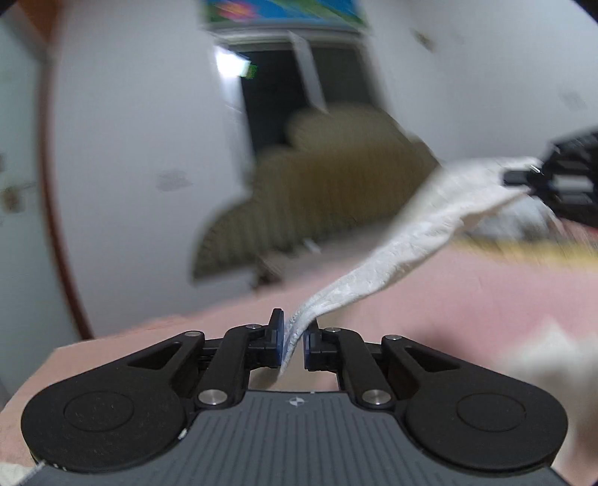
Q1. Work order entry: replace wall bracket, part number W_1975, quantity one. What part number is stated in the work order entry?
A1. Part number W_1975

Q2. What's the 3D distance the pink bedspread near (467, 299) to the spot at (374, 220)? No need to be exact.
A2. Close to 1.4 m.

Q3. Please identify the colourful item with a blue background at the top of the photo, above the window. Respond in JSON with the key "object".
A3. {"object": "picture or decorative panel"}

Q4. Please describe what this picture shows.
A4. A black gripper in the foreground holds one end of a white piece of fabric, which stretches up to another black gripper at the right, above a pink-covered bed in a room with white walls.

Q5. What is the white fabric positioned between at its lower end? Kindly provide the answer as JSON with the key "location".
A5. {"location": "between the two black fingers of the nearer gripper"}

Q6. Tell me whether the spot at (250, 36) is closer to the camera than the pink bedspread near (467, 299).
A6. no

